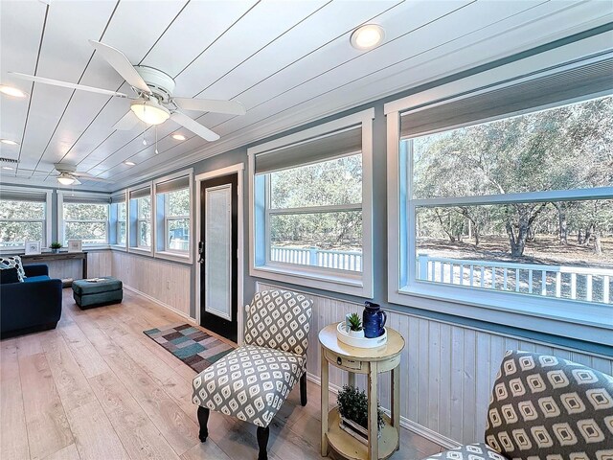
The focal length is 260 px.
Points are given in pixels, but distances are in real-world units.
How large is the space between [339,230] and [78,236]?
6534 mm

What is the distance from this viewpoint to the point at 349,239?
2.23 m

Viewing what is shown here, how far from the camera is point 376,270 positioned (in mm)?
1882

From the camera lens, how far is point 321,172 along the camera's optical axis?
242 cm

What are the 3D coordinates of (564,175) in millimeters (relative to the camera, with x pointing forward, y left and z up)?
(1350, -1338, 281)

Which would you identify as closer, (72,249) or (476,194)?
(476,194)

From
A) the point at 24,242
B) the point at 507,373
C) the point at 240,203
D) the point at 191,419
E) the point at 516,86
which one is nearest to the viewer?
the point at 507,373

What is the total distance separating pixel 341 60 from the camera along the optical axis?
1.55 metres

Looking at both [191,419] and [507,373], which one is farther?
[191,419]

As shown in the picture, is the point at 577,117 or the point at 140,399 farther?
the point at 140,399

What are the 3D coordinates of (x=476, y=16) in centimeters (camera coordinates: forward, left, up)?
(123, -80, 100)

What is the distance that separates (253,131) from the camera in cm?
268

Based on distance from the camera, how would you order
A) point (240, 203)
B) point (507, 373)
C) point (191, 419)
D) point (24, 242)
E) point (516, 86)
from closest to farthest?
point (507, 373) < point (516, 86) < point (191, 419) < point (240, 203) < point (24, 242)

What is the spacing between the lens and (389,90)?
1.79 metres

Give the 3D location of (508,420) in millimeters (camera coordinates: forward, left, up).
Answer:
(1071, -830, -782)

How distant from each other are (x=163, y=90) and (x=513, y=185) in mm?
2204

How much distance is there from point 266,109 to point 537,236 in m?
2.09

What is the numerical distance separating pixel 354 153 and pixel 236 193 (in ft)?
5.11

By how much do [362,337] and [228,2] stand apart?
1.77 metres

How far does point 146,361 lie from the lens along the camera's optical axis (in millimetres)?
2600

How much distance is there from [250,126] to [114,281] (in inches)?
155

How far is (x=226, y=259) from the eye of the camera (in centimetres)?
318

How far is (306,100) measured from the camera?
2.05 meters
